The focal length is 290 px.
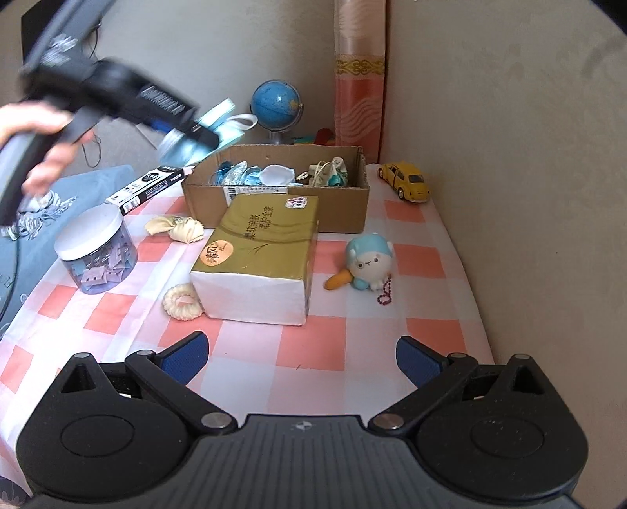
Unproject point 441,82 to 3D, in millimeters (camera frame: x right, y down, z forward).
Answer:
(214, -290, 350)

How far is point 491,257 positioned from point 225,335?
267 millimetres

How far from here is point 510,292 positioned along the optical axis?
0.213 metres

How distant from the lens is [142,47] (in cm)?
93.9

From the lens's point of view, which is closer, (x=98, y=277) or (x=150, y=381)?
(x=150, y=381)

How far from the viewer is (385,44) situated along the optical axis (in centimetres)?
65.0

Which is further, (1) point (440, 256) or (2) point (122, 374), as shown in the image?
(1) point (440, 256)

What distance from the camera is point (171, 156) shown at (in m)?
0.231

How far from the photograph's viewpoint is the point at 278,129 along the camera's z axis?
1.103 metres

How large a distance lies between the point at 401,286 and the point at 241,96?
1228mm

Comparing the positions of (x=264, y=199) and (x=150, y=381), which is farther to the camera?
(x=264, y=199)

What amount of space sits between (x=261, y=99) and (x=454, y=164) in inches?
35.27

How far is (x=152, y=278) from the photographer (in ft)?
1.001

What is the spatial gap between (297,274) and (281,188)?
0.138m

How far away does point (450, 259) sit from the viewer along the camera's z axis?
1.036ft

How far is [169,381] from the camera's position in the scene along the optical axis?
0.225ft

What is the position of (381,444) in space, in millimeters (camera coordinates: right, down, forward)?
(15, 34, 48)

